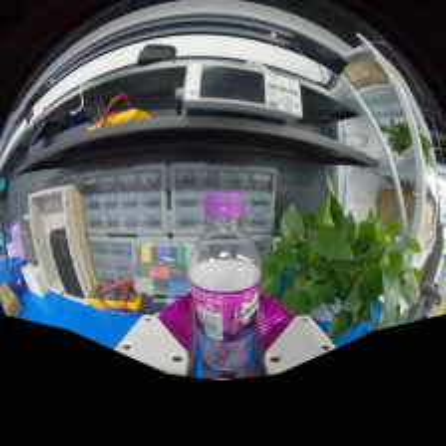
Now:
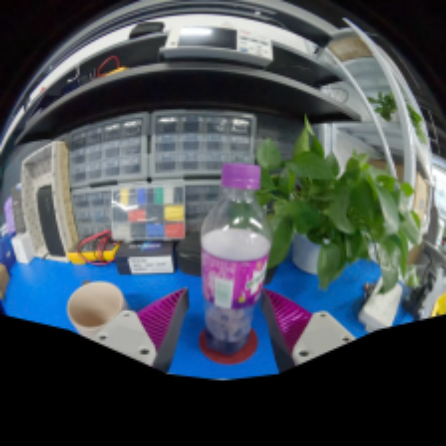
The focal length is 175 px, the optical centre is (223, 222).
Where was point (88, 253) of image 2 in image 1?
[110, 302]
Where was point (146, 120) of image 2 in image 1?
[164, 173]
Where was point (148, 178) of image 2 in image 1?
[169, 234]
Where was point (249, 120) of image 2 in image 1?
[271, 174]
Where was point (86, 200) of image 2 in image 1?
[104, 247]
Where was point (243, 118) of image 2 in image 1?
[265, 172]
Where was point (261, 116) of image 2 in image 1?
[280, 163]
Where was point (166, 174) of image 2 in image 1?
[187, 231]
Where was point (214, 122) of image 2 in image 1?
[235, 178]
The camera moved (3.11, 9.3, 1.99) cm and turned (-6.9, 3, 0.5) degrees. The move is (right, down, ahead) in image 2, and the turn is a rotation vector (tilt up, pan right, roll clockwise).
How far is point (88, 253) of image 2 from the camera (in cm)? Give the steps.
Match in image 1: (110, 302)
Lens distortion: too large to triangulate
Depth: about 34.3 cm
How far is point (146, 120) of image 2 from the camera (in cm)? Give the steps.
Match in image 1: (164, 173)
Lens distortion: too large to triangulate
Depth: about 35.1 cm
